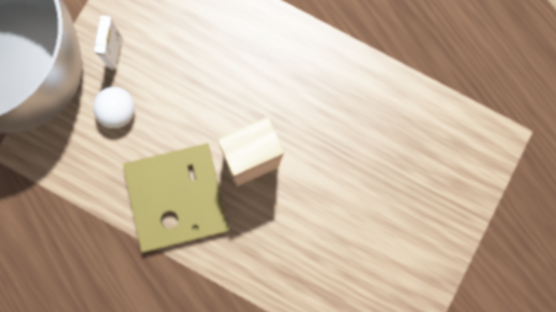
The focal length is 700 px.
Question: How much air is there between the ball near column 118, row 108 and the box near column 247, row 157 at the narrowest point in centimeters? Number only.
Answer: 10.3

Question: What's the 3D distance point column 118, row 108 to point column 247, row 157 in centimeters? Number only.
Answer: 17.0

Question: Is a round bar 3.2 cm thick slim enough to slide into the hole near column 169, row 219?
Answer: no

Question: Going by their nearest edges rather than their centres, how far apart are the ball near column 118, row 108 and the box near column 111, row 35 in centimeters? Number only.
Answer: 2.5

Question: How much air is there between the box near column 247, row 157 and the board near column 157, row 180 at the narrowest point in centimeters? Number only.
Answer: 1.2

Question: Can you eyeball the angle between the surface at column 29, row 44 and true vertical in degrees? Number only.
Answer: 90

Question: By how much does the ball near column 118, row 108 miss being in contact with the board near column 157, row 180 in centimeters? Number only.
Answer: 3.8

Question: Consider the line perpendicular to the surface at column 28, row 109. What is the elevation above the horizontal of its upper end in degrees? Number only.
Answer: 2

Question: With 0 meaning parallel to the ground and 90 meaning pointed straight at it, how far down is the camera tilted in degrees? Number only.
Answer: 83

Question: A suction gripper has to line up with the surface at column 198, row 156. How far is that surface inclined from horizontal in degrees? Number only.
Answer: 1

